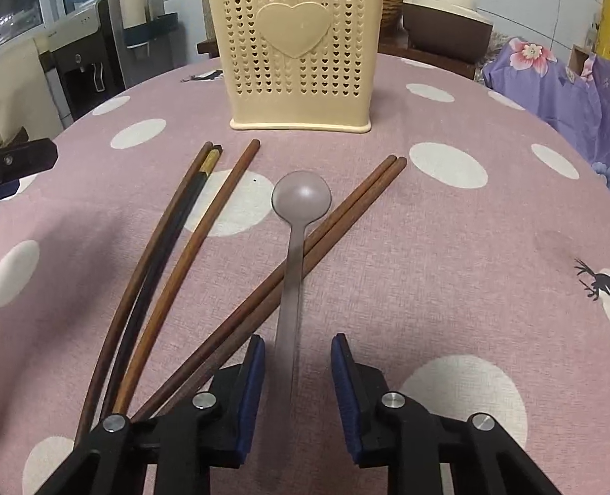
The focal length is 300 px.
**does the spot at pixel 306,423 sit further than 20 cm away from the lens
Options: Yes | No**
No

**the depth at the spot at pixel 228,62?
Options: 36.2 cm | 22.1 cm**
22.1 cm

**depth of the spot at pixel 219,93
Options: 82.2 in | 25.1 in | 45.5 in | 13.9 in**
13.9 in

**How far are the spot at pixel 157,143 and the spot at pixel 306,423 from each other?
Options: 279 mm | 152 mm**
279 mm

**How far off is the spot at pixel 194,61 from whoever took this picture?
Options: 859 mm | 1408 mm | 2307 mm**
859 mm

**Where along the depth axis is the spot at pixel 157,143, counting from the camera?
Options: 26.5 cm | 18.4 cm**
26.5 cm

